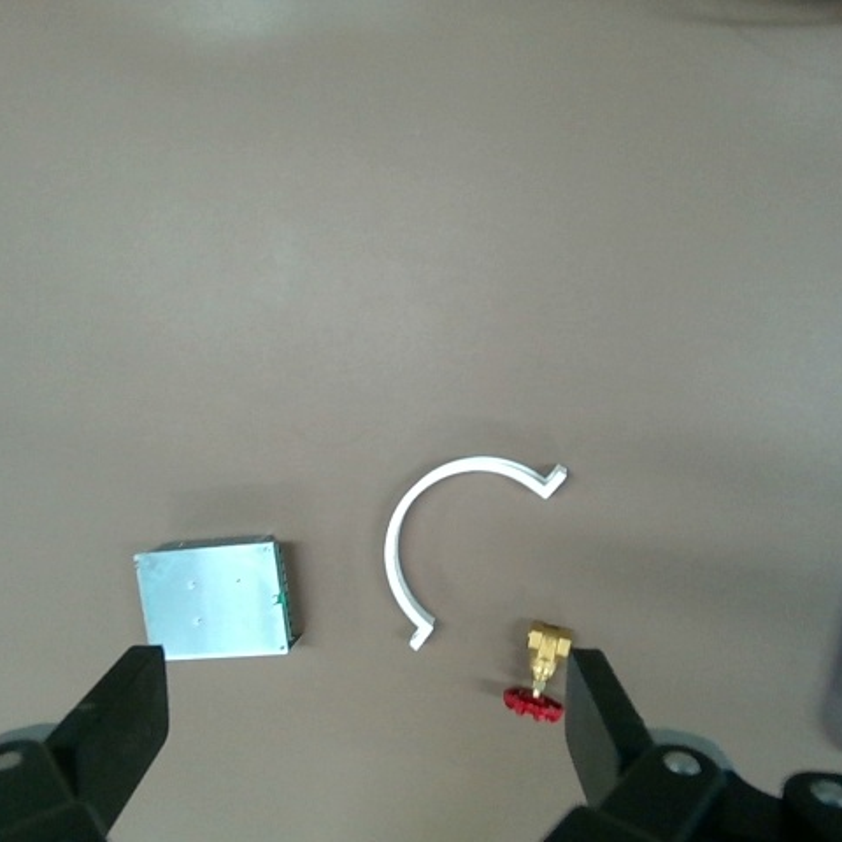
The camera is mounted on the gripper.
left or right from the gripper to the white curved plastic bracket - right
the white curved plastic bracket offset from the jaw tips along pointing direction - 389 mm
